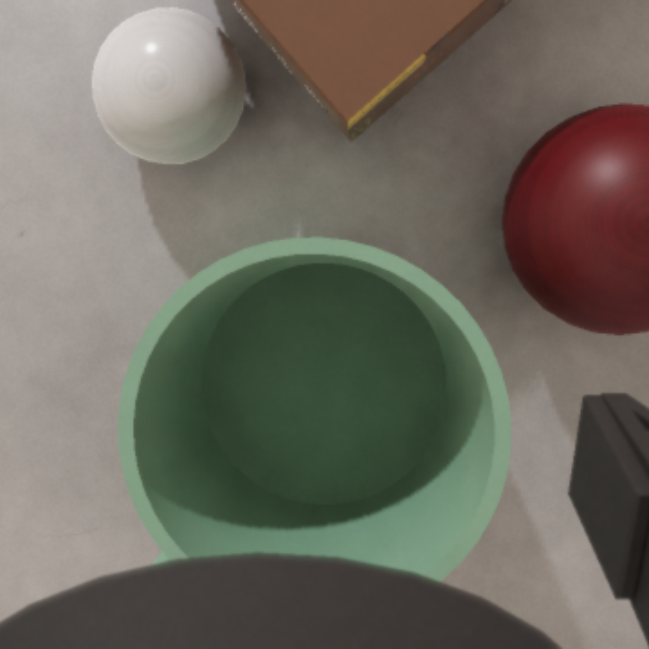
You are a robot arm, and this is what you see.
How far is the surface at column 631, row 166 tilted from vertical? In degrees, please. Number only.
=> 64
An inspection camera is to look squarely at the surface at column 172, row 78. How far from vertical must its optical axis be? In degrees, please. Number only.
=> 12
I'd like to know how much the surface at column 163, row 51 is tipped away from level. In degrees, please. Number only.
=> 21
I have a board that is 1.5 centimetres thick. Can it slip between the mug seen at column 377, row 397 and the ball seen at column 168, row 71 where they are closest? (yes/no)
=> yes
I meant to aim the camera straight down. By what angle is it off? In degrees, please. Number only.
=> 7
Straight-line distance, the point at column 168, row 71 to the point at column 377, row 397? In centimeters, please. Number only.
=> 10.5
